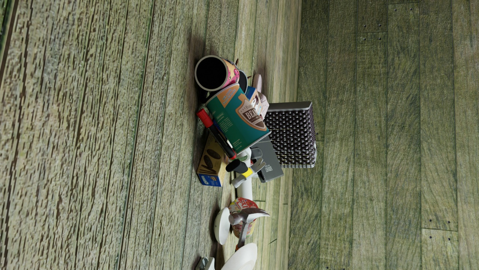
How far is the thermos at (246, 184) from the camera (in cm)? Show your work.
Edge pixels: (244, 150), (246, 198)
True size across the line of sight ≈ 16.4 cm
Size in the image = √((246 - 244)² + (198 - 150)²) = 48 px
Focal length ≈ 340 px
Depth = focal length × true size / size in the image = 340 × 16.4 / 48 = 116.2 cm
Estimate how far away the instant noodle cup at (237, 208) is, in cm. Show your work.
Edge pixels: (238, 197), (238, 238)
True size across the line of sight ≈ 13.3 cm
Size in the image = 238 - 197 = 41 px
Depth = focal length × true size / size in the image = 340 × 13.3 / 41 = 110.3 cm
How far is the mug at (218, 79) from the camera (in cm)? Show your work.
Edge pixels: (204, 56), (204, 102)
True size across the line of sight ≈ 11.2 cm
Size in the image = 102 - 56 = 46 px
Depth = focal length × true size / size in the image = 340 × 11.2 / 46 = 82.8 cm
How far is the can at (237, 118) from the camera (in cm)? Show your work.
Edge pixels: (219, 91), (254, 143)
True size across the line of sight ≈ 15.4 cm
Size in the image = √((254 - 219)² + (143 - 91)²) = 63 px
Depth = focal length × true size / size in the image = 340 × 15.4 / 63 = 83.1 cm
